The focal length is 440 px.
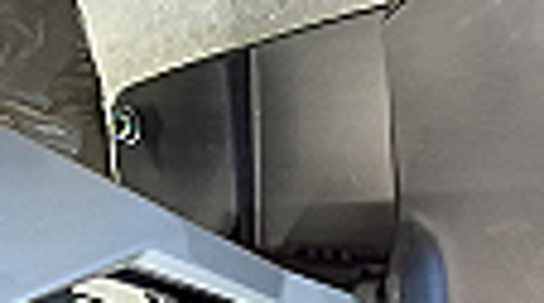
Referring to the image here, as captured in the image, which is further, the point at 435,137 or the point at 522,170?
the point at 435,137

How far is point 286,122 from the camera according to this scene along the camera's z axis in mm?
495

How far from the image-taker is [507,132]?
320 mm

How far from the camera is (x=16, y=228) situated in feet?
0.550

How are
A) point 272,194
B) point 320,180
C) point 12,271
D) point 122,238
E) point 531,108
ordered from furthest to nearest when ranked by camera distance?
point 272,194 → point 320,180 → point 531,108 → point 122,238 → point 12,271

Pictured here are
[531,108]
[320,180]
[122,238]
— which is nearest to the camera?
[122,238]

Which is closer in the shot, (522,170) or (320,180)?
(522,170)

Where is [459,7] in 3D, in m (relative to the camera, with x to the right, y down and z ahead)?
(0.148, -0.114, 0.339)

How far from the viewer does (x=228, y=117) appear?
0.501m

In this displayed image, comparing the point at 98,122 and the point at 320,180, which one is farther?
the point at 320,180

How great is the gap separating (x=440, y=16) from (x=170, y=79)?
1.088 feet

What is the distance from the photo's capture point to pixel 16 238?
16.7cm

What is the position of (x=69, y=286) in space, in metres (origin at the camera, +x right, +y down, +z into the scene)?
(-0.086, 0.058, 0.189)

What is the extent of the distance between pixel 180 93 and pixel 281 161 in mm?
154

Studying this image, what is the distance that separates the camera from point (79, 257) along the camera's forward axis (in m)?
0.187

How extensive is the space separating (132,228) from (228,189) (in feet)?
0.975

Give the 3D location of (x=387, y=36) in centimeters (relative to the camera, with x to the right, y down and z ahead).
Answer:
(10.1, -10.0, 37.6)

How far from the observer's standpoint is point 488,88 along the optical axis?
0.328m

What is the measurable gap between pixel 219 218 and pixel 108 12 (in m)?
0.685

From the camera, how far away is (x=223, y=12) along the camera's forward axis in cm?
80.7

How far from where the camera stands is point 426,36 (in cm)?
35.5

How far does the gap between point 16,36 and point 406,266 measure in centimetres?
35.2

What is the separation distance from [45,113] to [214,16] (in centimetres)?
51.9
